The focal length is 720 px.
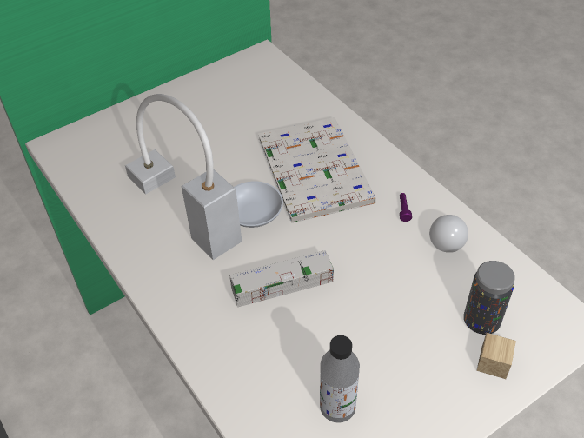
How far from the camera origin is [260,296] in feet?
3.996

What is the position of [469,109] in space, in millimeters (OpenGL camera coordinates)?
(613, 377, -2512)

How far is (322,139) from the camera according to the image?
1.471m

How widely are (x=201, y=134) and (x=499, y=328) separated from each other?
1.880 ft

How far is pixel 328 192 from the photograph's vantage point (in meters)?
1.372

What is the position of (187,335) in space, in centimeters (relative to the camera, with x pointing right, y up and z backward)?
(-17.2, -19.2, -118.6)

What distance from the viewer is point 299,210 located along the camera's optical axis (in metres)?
1.343

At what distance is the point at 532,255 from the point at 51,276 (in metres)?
1.379

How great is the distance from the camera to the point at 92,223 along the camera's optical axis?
1.354 meters

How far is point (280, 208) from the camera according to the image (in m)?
1.335

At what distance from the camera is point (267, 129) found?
4.987 ft

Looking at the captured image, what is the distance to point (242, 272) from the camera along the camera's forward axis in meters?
1.222

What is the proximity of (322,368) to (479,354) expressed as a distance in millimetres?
297

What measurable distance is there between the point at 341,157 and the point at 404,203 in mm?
170

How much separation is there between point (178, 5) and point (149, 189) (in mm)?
414

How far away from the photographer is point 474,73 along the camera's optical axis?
2646 millimetres

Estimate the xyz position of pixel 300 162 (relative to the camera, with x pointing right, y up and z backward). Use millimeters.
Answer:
(16, 112, -1429)

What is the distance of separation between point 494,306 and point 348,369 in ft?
0.895
